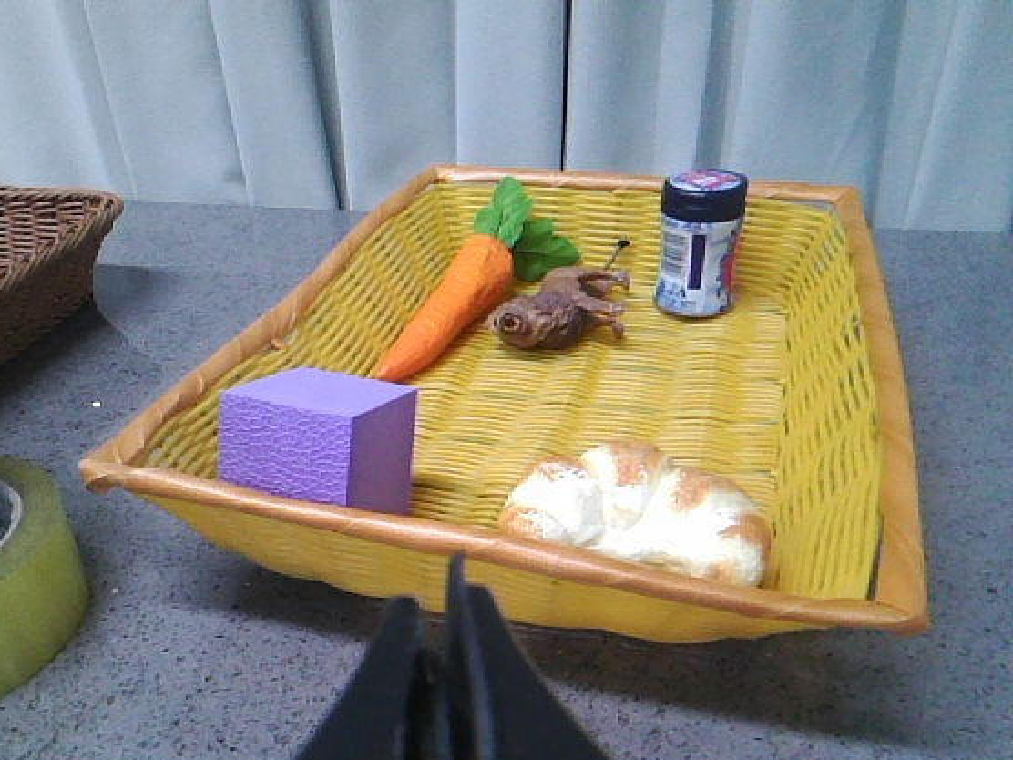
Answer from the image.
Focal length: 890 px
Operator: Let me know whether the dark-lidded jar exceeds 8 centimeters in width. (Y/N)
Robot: N.
